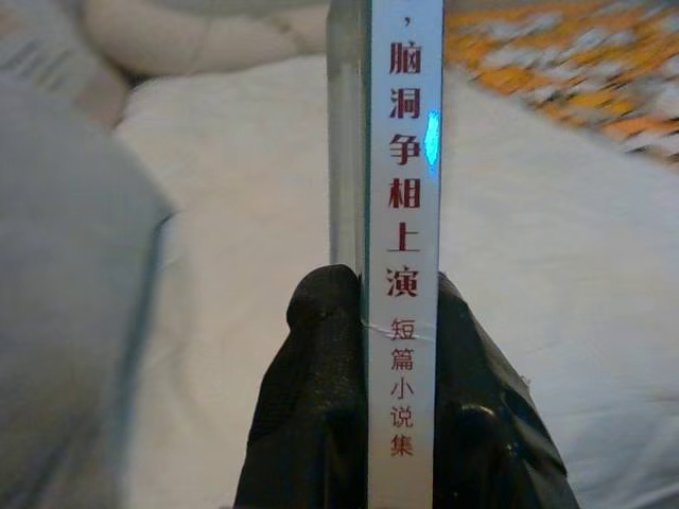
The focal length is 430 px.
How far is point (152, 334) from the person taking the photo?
0.396 m

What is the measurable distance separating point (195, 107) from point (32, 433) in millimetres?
784

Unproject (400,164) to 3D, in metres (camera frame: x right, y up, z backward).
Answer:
(0.008, 0.013, -0.063)

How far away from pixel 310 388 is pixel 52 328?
0.917 ft

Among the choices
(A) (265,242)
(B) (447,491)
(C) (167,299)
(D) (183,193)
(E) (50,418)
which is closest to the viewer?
(B) (447,491)

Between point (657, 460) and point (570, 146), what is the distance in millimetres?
451

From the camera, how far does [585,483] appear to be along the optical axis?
13.10 inches

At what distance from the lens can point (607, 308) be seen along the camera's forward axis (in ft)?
1.313

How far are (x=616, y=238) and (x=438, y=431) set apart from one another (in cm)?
50.3

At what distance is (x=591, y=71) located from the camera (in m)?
0.859

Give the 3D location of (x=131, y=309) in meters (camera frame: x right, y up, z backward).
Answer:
(-0.188, -0.046, -0.384)

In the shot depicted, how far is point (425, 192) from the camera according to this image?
0.063 meters

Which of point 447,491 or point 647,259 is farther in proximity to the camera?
point 647,259

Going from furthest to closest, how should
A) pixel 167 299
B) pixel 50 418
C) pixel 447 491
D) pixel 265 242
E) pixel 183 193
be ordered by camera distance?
pixel 183 193, pixel 265 242, pixel 167 299, pixel 50 418, pixel 447 491

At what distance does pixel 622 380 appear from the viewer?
14.13 inches

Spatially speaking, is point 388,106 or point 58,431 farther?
point 58,431

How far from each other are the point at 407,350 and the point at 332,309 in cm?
1.7

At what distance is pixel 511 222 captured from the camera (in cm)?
50.6

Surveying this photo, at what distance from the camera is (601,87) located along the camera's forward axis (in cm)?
78.5

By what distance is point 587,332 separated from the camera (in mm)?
382

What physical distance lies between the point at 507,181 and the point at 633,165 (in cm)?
17.7

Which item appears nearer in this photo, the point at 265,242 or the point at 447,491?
the point at 447,491

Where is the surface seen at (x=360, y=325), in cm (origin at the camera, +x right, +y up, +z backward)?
(0.3, -1.1, -7.2)
